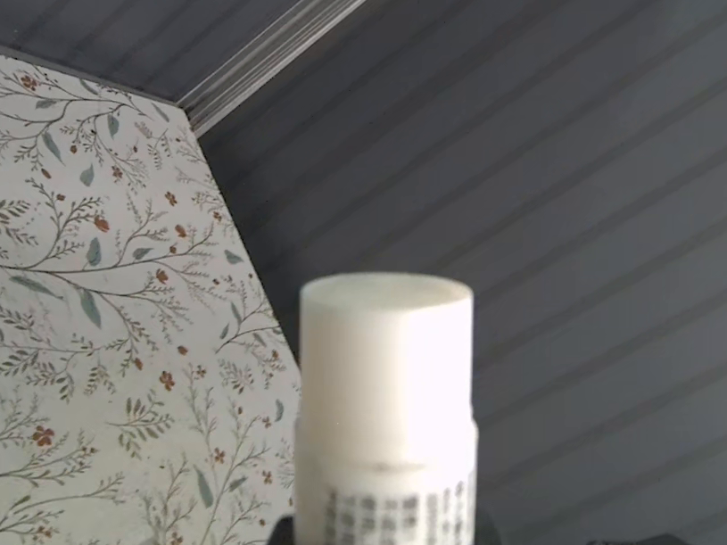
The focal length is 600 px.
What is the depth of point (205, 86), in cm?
82.3
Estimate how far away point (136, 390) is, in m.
0.499
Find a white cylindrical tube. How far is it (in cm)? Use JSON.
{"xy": [383, 417], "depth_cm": 7.4}
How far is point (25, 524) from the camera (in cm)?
37.3
